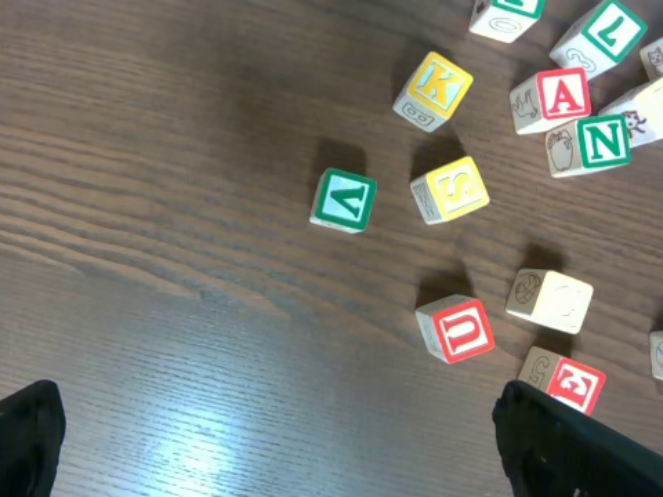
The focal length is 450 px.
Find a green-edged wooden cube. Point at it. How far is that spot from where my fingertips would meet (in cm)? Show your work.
Where the fingertips would meet: pixel (271, 408), depth ~ 9.5 cm
Green-edged wooden cube: pixel (347, 191), depth ~ 25.7 cm
Ahead = object depth - fingertip depth = 25.7 - 9.5 = 16.2 cm
Right of the fingertips ~ 4.2 cm
Down from the fingertips ~ -6.7 cm
Distance = sqrt(ahead**2 + right**2 + down**2) = sqrt(16.2**2 + 4.2**2 + (-6.7)**2) = 18.0 cm
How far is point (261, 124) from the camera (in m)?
0.288
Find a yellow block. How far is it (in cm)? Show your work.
Pixel: (439, 84)
Edges: (418, 71), (461, 99)
Apparent span = sqrt((461 - 418)**2 + (99 - 71)**2) = 51 px
Real span ~ 3.0 cm
Distance from the camera = focal length * real span / apparent span = 450 * 3.0 / 51 = 26.5 cm
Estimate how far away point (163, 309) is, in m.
0.284
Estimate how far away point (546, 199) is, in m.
0.290
